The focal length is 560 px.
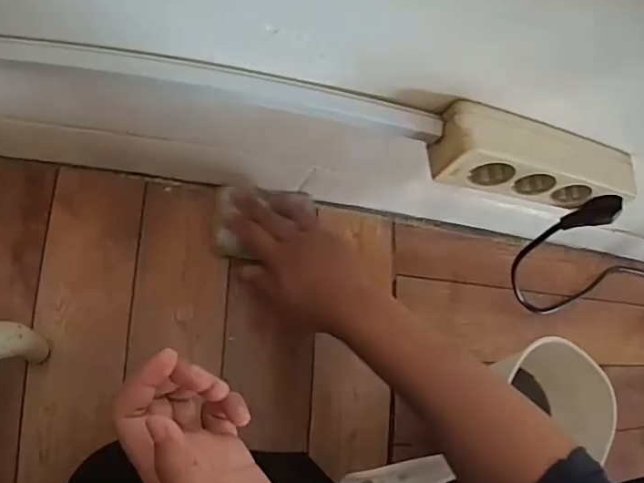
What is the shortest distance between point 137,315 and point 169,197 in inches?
4.49

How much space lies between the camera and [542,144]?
1.303 feet

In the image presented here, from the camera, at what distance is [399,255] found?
1.857ft

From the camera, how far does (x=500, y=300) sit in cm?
59.6

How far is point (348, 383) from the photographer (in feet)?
1.675

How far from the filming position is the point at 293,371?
485mm

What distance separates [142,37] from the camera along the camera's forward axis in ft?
1.050

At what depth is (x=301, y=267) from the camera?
447mm

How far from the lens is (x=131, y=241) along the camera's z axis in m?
0.474

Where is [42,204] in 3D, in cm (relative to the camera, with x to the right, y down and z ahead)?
(-24.2, -3.3, 44.6)

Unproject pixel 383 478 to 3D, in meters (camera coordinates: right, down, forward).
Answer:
(0.053, 0.178, 0.400)

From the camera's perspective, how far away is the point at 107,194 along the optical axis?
47.4 cm

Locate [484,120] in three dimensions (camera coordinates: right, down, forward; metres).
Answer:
(0.115, -0.083, 0.376)
